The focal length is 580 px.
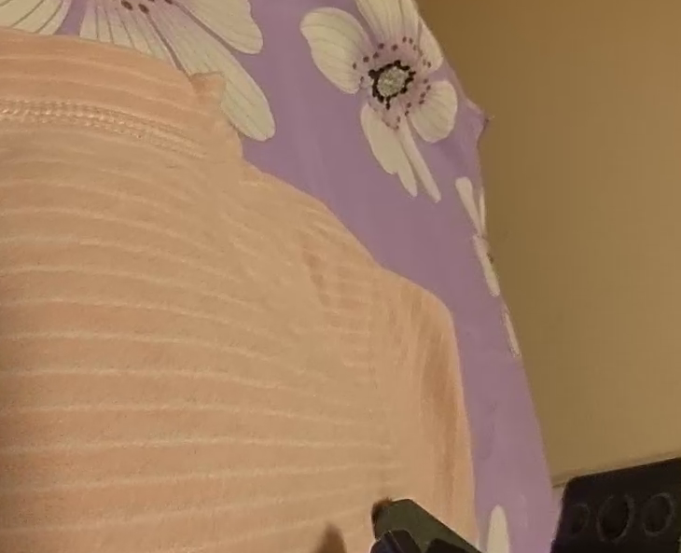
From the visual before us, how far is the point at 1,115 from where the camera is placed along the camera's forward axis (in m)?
0.095

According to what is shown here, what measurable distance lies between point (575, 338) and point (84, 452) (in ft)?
3.317

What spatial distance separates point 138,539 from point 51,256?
0.047 m

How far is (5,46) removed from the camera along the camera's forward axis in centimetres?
10.1

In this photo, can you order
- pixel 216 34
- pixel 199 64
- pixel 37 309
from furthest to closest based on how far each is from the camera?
pixel 216 34 > pixel 199 64 > pixel 37 309

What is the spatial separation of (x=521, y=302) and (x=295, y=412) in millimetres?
970

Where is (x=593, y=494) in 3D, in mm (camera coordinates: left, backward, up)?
(-127, -244, -95)

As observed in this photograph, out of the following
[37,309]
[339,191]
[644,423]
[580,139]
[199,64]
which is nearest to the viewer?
[37,309]

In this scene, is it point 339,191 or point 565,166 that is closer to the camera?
point 339,191

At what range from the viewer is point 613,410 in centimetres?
90.7

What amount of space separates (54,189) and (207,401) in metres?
0.046

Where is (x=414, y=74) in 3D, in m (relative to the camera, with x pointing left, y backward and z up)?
(-0.076, -0.515, 0.189)

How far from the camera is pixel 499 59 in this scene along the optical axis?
3.794 feet

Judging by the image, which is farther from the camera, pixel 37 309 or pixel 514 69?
pixel 514 69

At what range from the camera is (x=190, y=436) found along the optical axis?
92mm

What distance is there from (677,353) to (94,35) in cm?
99.0

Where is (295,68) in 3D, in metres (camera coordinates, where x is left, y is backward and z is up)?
(0.023, -0.352, 0.133)

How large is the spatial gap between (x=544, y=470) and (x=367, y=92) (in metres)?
0.417

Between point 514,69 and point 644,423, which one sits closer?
point 644,423

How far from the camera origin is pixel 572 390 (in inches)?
37.38

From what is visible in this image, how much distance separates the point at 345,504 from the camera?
13.3 cm

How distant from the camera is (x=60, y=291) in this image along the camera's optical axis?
0.081m

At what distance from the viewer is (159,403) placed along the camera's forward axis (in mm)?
88
